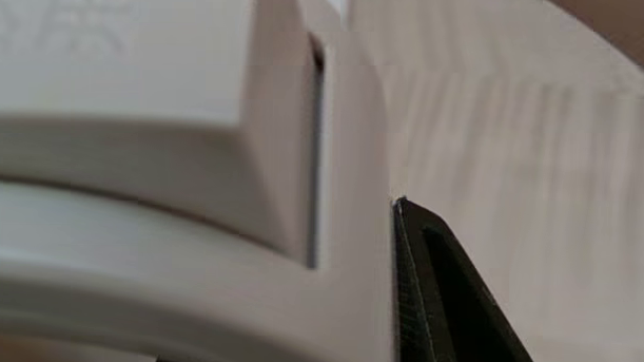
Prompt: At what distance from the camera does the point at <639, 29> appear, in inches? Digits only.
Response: 19.1

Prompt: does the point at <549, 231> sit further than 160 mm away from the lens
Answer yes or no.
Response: yes

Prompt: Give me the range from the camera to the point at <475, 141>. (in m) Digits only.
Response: 0.312

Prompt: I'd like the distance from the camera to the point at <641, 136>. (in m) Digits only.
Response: 0.317

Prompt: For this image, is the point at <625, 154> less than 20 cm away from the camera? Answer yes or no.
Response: no

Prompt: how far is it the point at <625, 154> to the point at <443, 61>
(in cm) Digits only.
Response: 9.3

